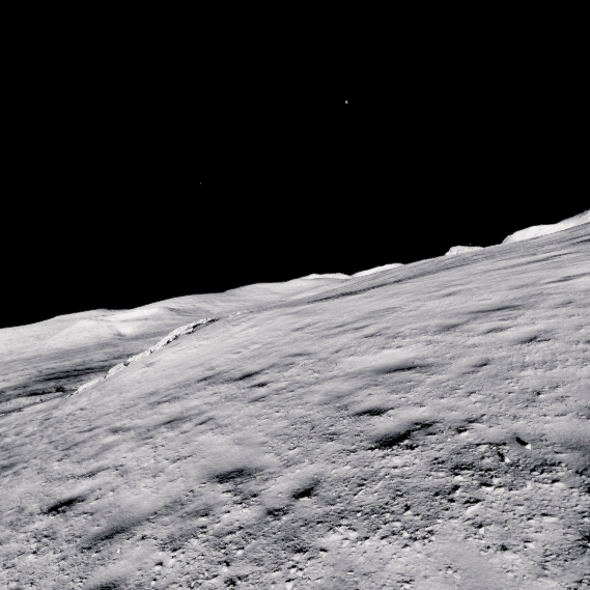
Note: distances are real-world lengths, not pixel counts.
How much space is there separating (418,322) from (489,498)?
7.22 m

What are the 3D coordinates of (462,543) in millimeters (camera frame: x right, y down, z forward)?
(1330, 1992, 2676)

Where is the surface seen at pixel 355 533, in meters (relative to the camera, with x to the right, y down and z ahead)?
(0.55, 2.22, 3.07)

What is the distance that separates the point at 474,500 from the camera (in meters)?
3.10

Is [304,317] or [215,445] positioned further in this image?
[304,317]

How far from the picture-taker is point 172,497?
472 cm

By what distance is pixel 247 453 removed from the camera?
526cm

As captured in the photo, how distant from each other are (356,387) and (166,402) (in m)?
6.28

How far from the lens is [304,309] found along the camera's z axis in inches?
662

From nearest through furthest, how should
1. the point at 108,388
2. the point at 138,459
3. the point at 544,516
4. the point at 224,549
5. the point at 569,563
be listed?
the point at 569,563
the point at 544,516
the point at 224,549
the point at 138,459
the point at 108,388

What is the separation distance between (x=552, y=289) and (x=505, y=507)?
918 centimetres

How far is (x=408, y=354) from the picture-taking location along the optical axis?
26.1 feet

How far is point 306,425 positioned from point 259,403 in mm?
2105

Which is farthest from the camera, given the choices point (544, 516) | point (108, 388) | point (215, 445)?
point (108, 388)

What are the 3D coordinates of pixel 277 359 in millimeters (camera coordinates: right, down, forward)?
(-595, 2113, 10665)

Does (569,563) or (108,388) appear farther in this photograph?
(108,388)

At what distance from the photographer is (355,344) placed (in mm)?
9754

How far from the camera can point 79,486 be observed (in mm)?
6176

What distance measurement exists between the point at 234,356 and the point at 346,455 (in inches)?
354

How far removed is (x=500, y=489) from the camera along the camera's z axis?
3.14 m

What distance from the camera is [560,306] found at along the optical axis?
27.3 feet

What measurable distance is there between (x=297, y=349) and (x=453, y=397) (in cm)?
627

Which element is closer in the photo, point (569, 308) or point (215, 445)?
point (215, 445)
